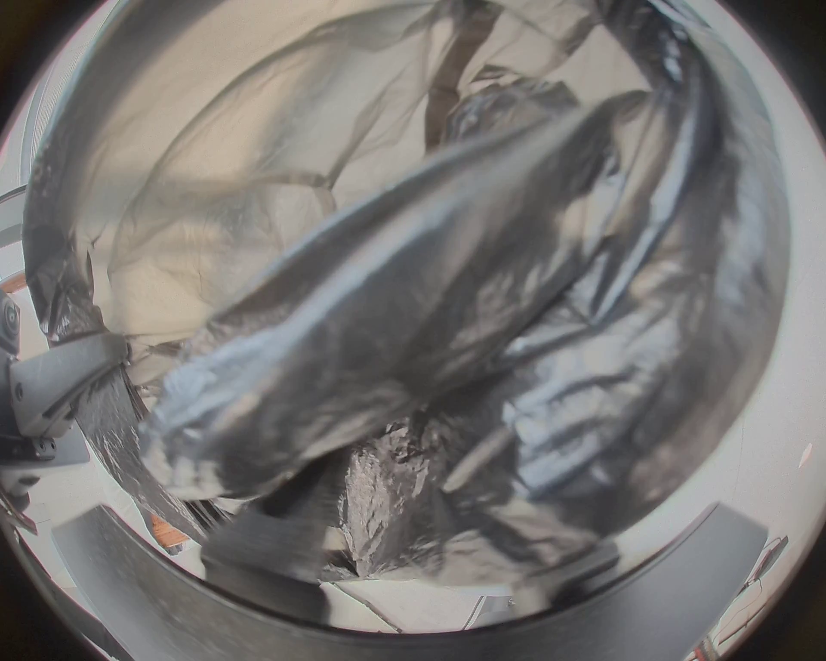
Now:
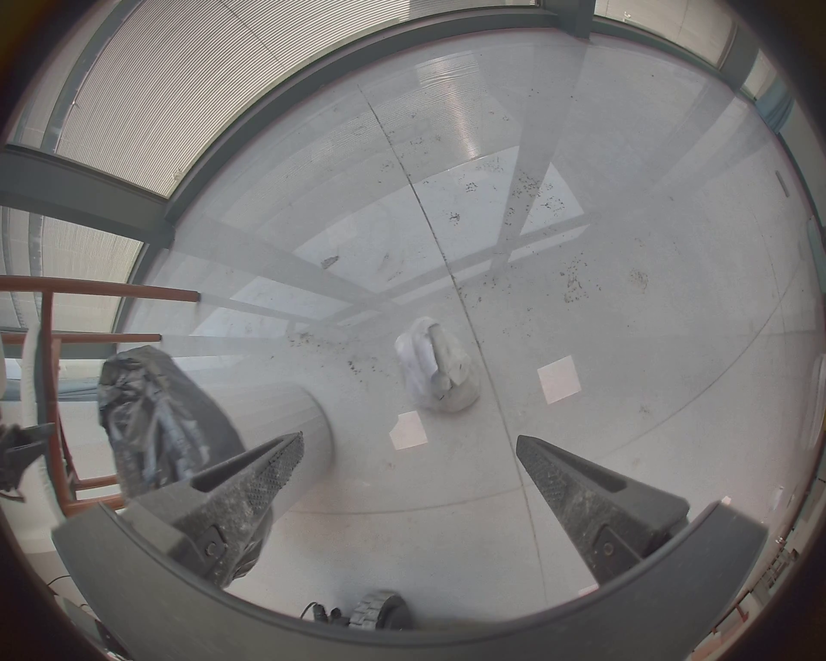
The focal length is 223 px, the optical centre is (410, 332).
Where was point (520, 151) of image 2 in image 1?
out of view
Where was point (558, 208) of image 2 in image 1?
out of view
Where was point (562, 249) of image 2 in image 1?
out of view
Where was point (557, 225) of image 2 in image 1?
out of view
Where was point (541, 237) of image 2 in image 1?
out of view
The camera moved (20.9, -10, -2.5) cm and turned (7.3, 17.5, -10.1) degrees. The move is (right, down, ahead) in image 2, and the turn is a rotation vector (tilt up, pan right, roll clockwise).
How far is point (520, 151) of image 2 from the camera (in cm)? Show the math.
Same point in image 1: out of view, so can't triangulate
Depth by eye ≈ 25.4 cm
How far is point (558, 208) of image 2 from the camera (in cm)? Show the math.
Same point in image 1: out of view, so can't triangulate
Depth by eye ≈ 24.1 cm
